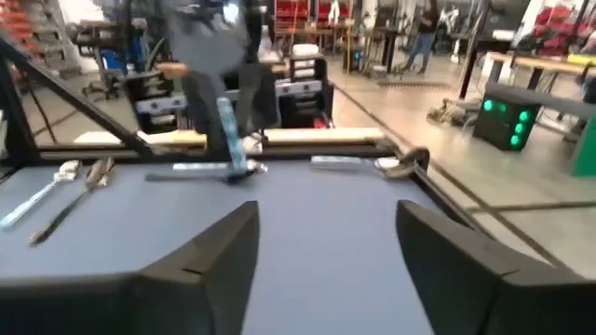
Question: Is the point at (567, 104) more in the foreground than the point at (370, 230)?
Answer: no

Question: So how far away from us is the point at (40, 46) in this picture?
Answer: In this image, the depth of the point at (40, 46) is roughly 398 cm.

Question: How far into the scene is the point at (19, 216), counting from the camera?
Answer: The point at (19, 216) appears at a camera distance of 42 cm.

